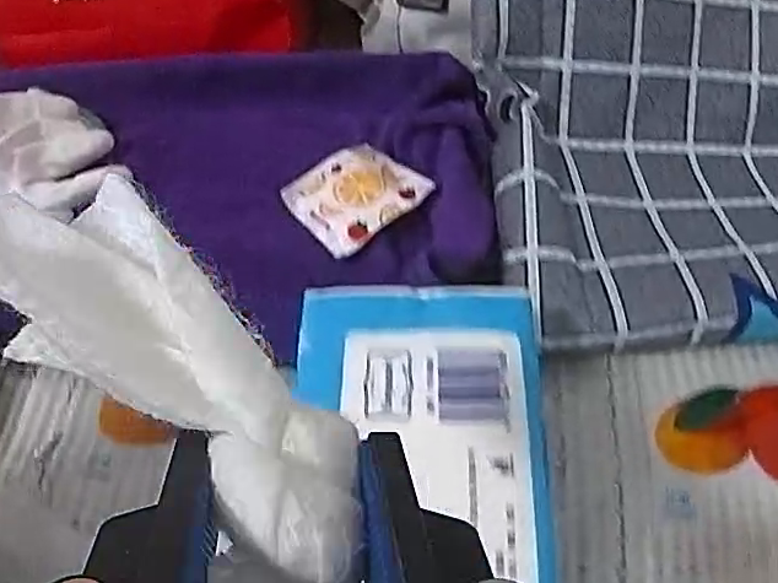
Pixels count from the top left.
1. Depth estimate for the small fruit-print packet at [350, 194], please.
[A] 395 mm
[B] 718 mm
A
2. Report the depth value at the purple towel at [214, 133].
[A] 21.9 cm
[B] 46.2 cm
B
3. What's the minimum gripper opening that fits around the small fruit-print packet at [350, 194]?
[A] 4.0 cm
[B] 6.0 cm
B
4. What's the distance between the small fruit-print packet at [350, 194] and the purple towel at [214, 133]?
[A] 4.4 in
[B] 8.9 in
A
